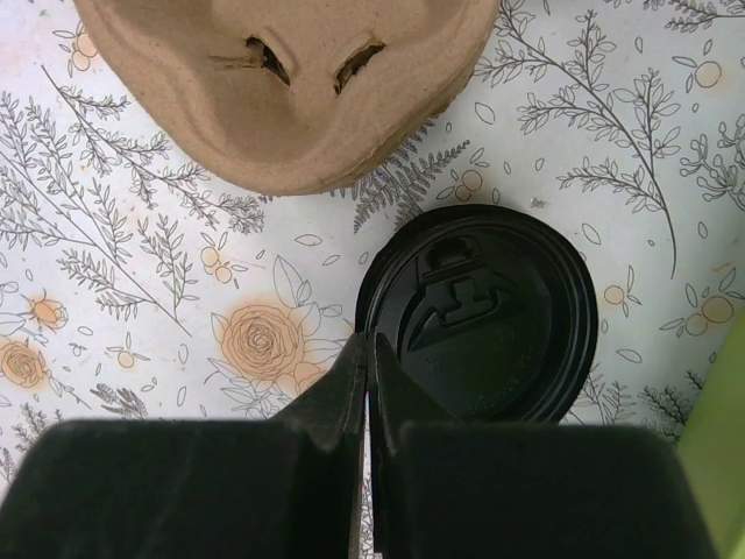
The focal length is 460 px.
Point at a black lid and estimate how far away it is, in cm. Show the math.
Pixel: (480, 296)
Endpoints: (401, 230), (578, 390)
Apparent size = √((578 − 401)² + (390 − 230)²) = 239 px
Real size ≈ 9.1 cm
Distance = focal length × real size ÷ apparent size = 460 × 9.1 ÷ 239 = 17.5 cm
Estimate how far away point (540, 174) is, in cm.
18.7
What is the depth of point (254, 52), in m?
0.161
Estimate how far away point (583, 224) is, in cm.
18.9
